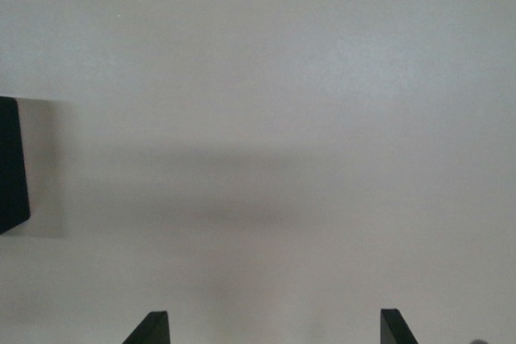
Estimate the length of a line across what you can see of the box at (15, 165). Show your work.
Actual size ≈ 21.8 cm
Opposite edges: (15, 99), (15, 226)
Apparent size = 226 - 99 = 127 px
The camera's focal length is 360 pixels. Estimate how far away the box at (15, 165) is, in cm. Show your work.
Distance = focal length · actual size / apparent size = 360 · 21.8 / 127 = 61.8 cm
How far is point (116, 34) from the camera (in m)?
0.589
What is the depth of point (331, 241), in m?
0.650
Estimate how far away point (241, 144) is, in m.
0.620
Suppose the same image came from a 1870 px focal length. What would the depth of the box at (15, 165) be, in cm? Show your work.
Distance = focal length · actual size / apparent size = 1870 · 21.8 / 127 = 321.0 cm
